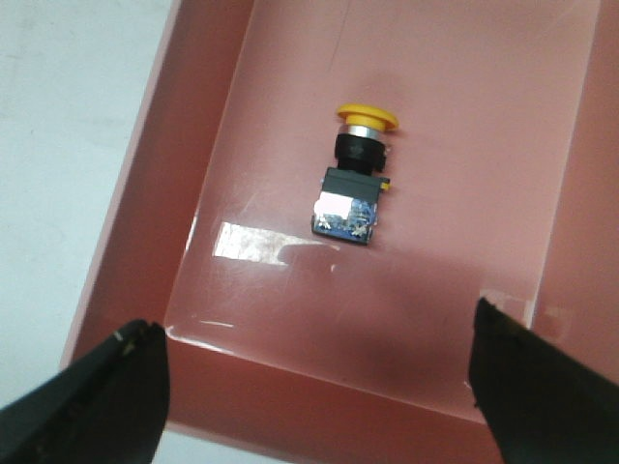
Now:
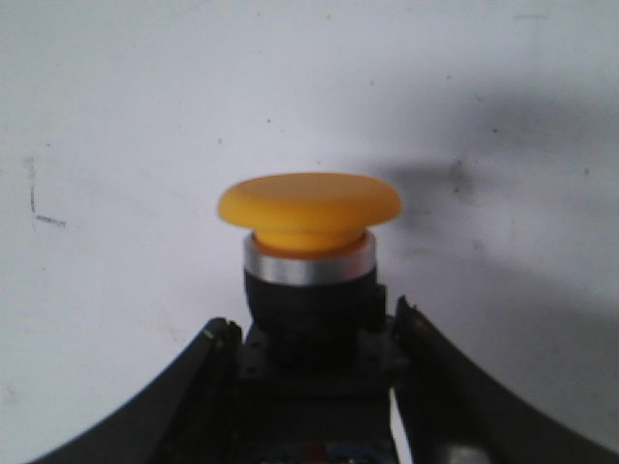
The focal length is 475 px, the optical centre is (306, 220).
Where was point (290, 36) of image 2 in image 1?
out of view
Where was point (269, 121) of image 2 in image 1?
out of view
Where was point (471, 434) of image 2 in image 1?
on the gripper
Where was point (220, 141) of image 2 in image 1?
out of view
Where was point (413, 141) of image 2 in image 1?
out of view
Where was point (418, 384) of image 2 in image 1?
on the gripper
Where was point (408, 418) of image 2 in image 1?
on the gripper
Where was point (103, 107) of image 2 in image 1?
out of view
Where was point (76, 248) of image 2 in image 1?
out of view
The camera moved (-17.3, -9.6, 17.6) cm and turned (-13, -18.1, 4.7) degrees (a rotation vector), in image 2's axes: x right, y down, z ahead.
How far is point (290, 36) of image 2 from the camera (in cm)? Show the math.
In image 1: out of view, so can't triangulate
Estimated depth ≈ 17.3 cm
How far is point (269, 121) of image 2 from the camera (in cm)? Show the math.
In image 1: out of view, so can't triangulate
Estimated depth ≈ 18.0 cm
